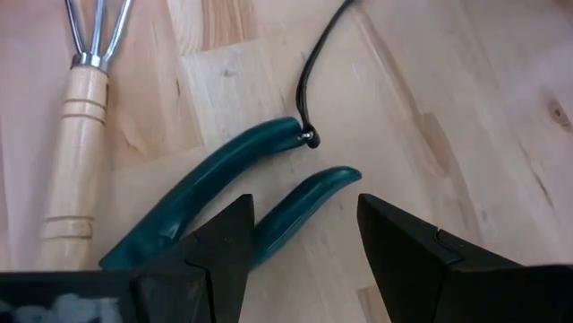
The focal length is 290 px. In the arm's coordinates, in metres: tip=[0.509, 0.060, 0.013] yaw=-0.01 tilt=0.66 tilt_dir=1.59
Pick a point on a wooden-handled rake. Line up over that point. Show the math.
Wooden-handled rake: pixel (76, 135)
Spot straight below the gripper: (313, 211)
Offset right in the picture ≈ -0.097 m
Offset up in the picture ≈ 0.031 m
Picture right, in the arm's axes = (cos(yaw), sin(yaw)) = (cos(-0.01), sin(-0.01)) = (1.000, -0.010)
Picture up, in the arm's axes = (-sin(yaw), cos(yaw)) = (0.010, 1.000)
Move = offset right · picture right + offset up · picture up = -0.097 · (1.000, -0.010) + 0.031 · (0.010, 1.000) = (-0.097, 0.032) m
Target = tip + move = (0.509, 0.060) + (-0.097, 0.032) = (0.412, 0.092) m
Distance to move = √((-0.097)² + 0.032²) = 0.102 m
Already lined up (within 0.02 m)? 0.102 ≥ 0.02, so no
